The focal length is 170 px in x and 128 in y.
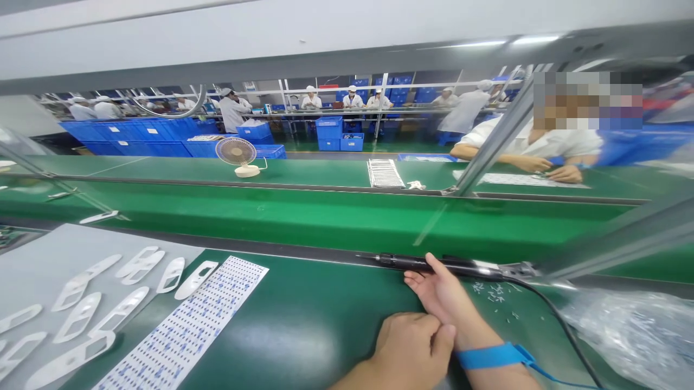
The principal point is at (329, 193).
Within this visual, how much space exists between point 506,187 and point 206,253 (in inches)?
42.72

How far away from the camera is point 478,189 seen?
66.5 cm

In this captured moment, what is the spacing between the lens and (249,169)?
2.710ft

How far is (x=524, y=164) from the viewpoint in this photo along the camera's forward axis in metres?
0.73

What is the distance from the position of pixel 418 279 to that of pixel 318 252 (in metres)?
0.22

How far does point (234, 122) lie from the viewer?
3.66 meters

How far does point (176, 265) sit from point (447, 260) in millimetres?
616

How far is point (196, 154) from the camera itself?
7.760 ft

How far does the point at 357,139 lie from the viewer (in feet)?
11.22

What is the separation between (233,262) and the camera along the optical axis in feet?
1.31

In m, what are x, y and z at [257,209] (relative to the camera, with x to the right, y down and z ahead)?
(-0.249, 0.075, 0.580)

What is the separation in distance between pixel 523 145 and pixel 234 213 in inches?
54.56

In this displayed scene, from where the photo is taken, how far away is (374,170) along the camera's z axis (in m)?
0.77

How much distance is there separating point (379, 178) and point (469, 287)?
497 mm

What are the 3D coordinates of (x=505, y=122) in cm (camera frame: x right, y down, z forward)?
(43.1, -23.1, 40.9)

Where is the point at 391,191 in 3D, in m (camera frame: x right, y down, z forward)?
(0.230, -0.009, 0.629)

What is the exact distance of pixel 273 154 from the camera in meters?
2.09
